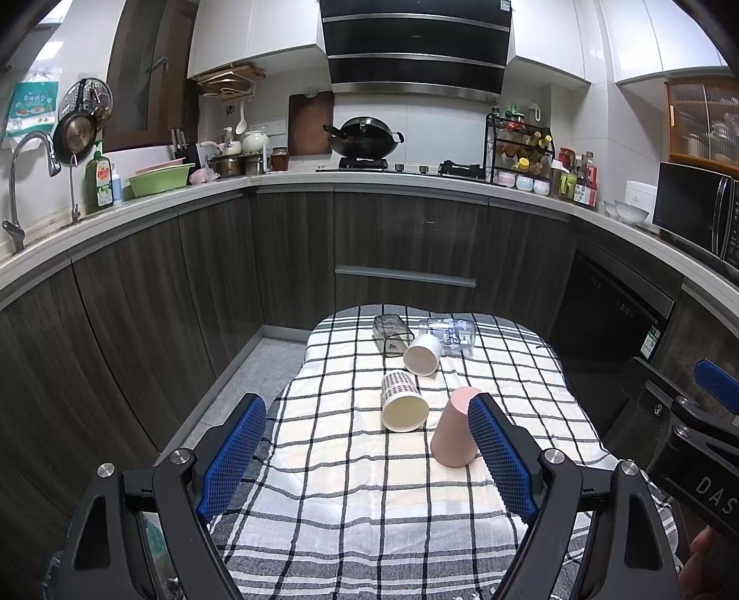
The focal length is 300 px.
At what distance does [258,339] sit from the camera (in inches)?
55.40

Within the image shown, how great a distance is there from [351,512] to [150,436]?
0.754 m

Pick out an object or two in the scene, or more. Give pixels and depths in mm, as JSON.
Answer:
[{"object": "table", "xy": [514, 328], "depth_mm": 727}]

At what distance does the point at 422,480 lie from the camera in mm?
347

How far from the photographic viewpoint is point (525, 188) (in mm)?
1198

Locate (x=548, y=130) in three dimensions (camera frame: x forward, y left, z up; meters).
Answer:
(1.128, -0.920, 0.892)

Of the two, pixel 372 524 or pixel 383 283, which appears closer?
pixel 372 524

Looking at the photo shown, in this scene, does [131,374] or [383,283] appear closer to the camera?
[131,374]

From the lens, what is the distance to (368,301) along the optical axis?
1284 mm

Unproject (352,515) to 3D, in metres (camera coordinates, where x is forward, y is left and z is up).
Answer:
(0.293, 0.021, -0.265)

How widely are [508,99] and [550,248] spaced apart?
89.9cm

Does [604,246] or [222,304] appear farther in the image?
[222,304]

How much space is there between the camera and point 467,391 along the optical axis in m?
0.369

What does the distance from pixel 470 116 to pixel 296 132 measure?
99.0 centimetres

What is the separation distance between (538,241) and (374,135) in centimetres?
81.7

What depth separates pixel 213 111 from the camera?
136.6 centimetres

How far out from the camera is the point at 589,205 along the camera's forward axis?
3.078 feet

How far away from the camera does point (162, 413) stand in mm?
715
